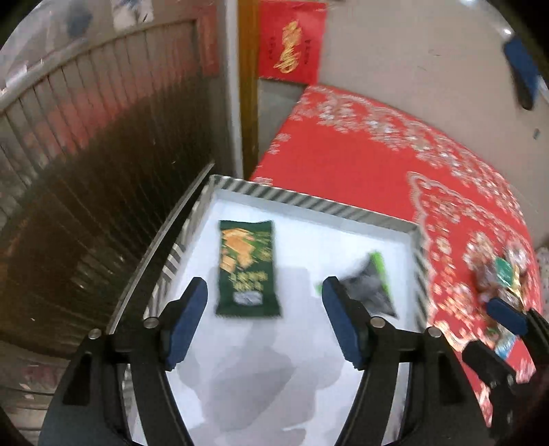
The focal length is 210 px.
Query: Judging by the image, how wide do you think the dark green packet near (246, 271) is? A rough figure will do.
Result: 5 centimeters.
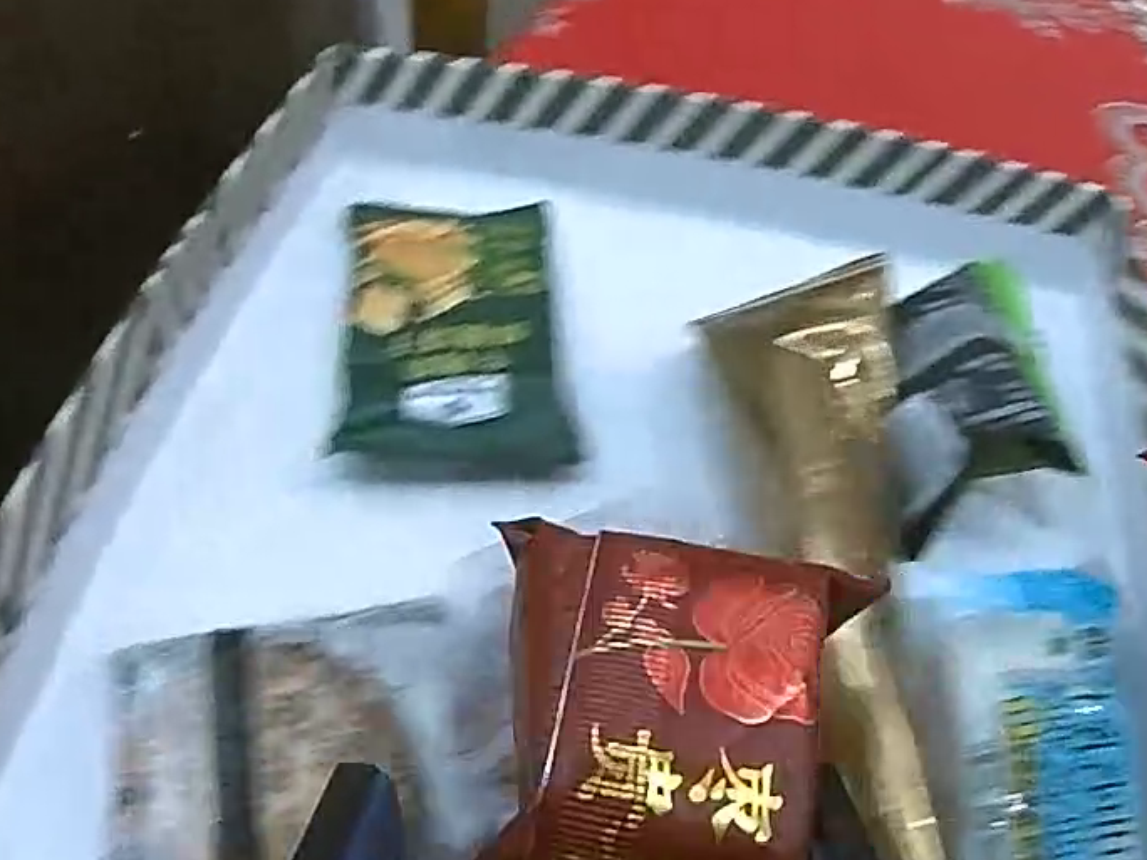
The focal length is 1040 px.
Query: Judging by the image, how wide do you think the green packet near (450, 326) is? A rough figure will do.
Result: 5 centimeters.
